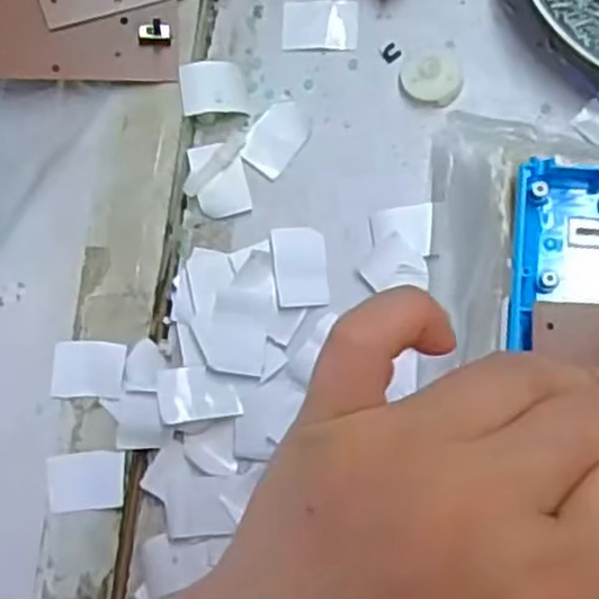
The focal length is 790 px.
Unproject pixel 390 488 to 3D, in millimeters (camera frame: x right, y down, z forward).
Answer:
(20, 42, 181)

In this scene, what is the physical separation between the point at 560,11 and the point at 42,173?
203 millimetres

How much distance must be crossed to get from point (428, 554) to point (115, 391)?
15.4 centimetres

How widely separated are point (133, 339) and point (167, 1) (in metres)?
0.13

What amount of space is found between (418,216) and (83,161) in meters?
0.13

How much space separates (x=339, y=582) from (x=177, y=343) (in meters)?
0.14

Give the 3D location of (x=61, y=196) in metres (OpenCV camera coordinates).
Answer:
(-0.093, -0.040, 0.307)

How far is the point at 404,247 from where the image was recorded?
11.38 inches

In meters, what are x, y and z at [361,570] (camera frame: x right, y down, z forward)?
(0.014, 0.059, 0.177)

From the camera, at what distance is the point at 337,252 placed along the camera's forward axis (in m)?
0.30

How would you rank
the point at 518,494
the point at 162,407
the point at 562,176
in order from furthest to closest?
the point at 162,407
the point at 562,176
the point at 518,494

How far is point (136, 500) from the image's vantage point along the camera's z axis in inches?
11.73

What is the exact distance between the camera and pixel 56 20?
29.5 cm

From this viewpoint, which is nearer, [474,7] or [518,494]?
[518,494]

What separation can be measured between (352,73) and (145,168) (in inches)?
3.49

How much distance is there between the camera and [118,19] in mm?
299

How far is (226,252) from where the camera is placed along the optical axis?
30.1 centimetres

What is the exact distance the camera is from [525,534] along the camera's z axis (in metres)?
0.17

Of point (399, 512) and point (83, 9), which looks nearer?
point (399, 512)

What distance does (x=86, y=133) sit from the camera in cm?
30.9

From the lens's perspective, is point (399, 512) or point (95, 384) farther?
point (95, 384)

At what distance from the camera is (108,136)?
307mm

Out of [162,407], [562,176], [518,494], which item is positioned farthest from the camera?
[162,407]
